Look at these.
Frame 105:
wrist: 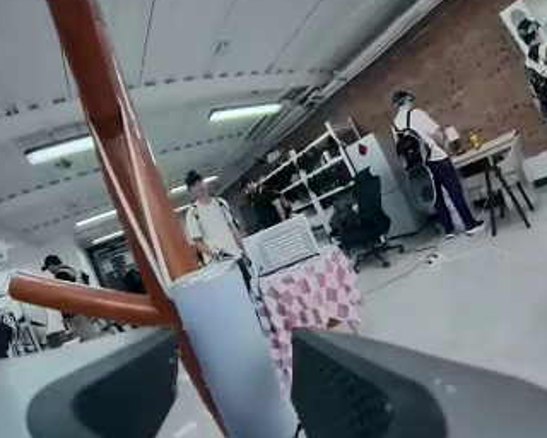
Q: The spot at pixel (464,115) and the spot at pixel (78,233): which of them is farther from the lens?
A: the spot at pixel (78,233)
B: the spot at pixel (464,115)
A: A: the spot at pixel (78,233)
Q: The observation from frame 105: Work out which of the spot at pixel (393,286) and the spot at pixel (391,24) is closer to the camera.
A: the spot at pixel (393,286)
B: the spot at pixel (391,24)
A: A: the spot at pixel (393,286)
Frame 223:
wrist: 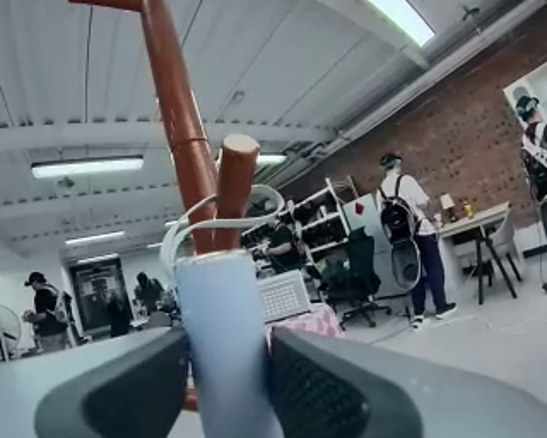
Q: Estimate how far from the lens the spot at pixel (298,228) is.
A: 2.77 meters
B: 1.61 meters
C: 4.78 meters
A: C: 4.78 meters
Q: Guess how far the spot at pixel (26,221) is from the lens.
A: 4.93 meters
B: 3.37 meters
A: B: 3.37 meters
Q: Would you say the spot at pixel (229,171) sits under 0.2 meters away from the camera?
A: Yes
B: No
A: A: Yes
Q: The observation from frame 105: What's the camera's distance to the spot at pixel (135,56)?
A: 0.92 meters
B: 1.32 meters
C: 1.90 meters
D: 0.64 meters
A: C: 1.90 meters
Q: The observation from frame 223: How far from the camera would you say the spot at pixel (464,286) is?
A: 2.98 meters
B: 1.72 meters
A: A: 2.98 meters
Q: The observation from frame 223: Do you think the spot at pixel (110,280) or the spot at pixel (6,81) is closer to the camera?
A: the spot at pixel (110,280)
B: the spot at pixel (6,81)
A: B: the spot at pixel (6,81)
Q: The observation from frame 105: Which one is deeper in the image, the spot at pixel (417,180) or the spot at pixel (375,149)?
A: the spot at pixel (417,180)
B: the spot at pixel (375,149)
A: B: the spot at pixel (375,149)
